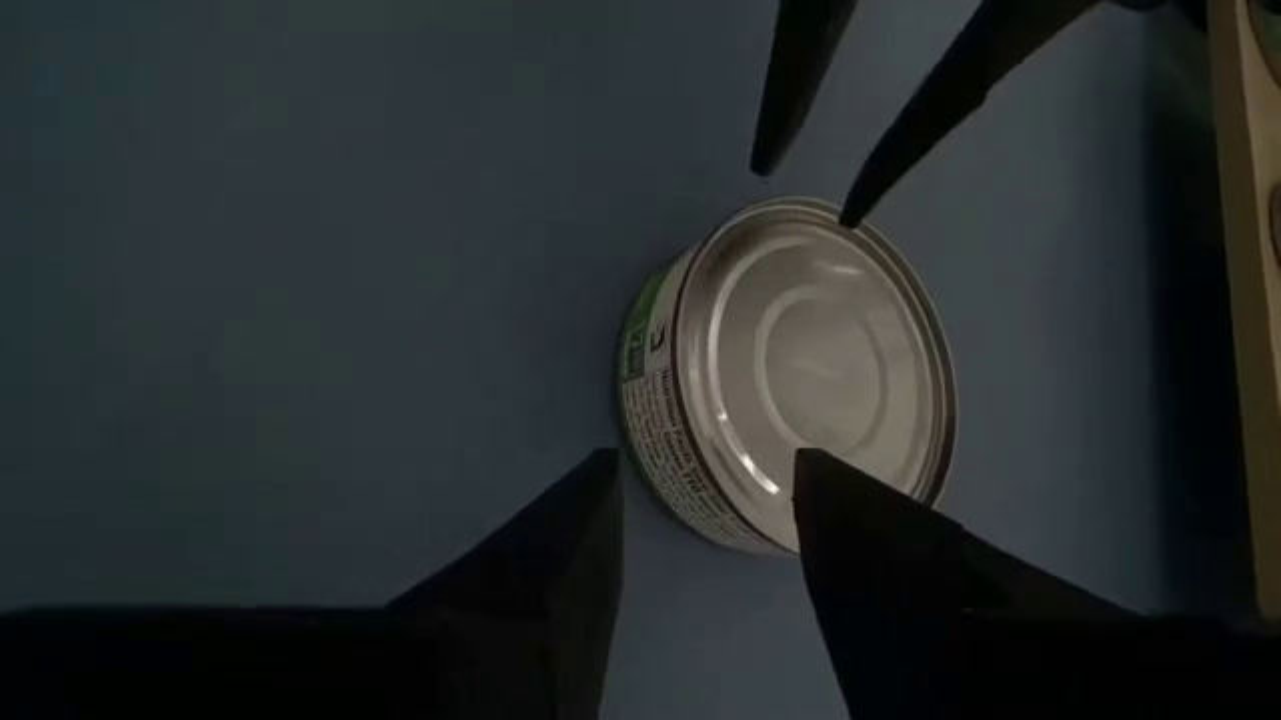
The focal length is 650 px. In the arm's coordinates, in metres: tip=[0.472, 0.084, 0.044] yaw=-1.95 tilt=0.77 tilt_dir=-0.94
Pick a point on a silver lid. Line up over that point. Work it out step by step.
Silver lid: at (811, 349)
Going straight down, the gripper lands at: (594, 495)
Gap right in the picture ≈ 0.038 m
Gap up in the picture ≈ 0.031 m
Picture right, in the arm's axes = (cos(yaw), sin(yaw)) = (cos(-1.95), sin(-1.95)) = (-0.370, -0.929)
Picture up, in the arm's axes = (-sin(yaw), cos(yaw)) = (0.929, -0.370)
Move = gap right × picture right + gap up × picture up = 0.038 × (-0.370, -0.929) + 0.031 × (0.929, -0.370) = (0.015, -0.047) m
Target = tip + move = (0.472, 0.084) + (0.015, -0.047) = (0.487, 0.037) m
Distance to move = √(0.015² + (-0.047)²) = 0.049 m
Lined up to begin with (within 0.02 m)? 0.049 ≥ 0.02, so no
